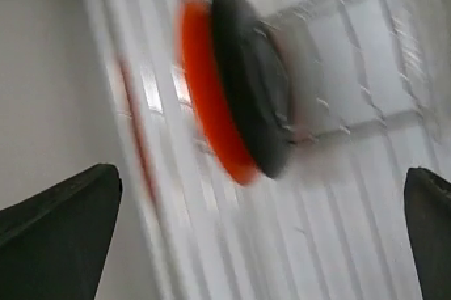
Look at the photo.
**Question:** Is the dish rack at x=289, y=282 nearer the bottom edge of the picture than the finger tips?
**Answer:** yes

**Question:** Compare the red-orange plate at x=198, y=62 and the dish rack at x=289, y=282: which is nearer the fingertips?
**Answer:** red-orange plate

